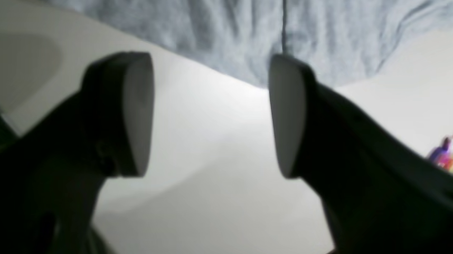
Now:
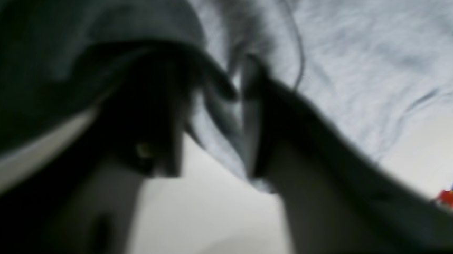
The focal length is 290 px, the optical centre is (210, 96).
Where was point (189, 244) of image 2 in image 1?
[223, 121]
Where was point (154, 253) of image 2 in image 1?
[197, 122]
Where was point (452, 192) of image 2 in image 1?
out of view
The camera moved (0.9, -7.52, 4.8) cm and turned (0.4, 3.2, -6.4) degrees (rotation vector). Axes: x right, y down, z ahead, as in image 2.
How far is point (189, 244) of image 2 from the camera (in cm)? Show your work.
In image 1: (223, 121)
Lens distortion: small
With the camera's turn undone = (223, 121) rotated by (-0.4, -3.2, 6.4) degrees = (204, 123)
Parallax in y = 123 − 244 = -121 px
Pixels from centre = 123 − 96 = 27 px
Depth = (focal length × move down − pixels from centre × move ahead) / parallax = (290 × (-7.52) − 27 × 4.8) / (-121) = (-2180.8 − 129.6) / (-121) = -2310.4 / (-121) = 19.1 cm
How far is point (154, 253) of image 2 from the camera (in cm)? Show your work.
In image 1: (197, 122)
Lens distortion: small
With the camera's turn undone = (197, 122) rotated by (-0.4, -3.2, 6.4) degrees = (178, 122)
Parallax in y = 122 − 253 = -131 px
Pixels from centre = 122 − 96 = 26 px
Depth = (focal length × move down − pixels from centre × move ahead) / parallax = (290 × (-7.52) − 26 × 4.8) / (-131) = (-2180.8 − 124.8) / (-131) = -2305.6 / (-131) = 17.6 cm
